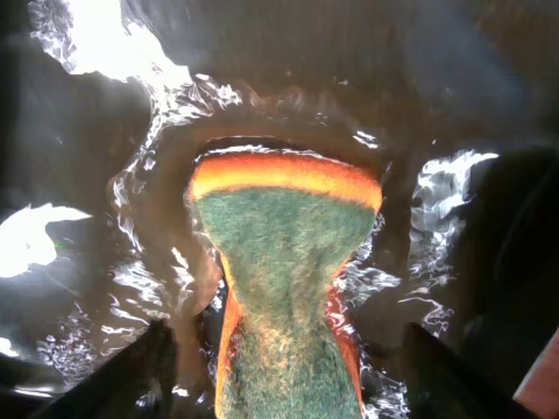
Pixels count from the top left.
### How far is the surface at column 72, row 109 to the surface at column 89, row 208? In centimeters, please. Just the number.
3.3

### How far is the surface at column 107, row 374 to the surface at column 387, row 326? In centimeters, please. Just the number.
10.3

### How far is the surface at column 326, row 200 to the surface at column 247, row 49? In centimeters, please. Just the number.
5.0

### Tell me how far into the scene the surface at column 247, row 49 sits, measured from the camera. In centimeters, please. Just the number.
11.1

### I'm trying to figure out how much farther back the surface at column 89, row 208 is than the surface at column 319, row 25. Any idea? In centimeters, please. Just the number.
2.2

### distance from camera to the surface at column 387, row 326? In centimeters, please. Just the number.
14.1

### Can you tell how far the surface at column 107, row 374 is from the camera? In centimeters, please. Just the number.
6.9

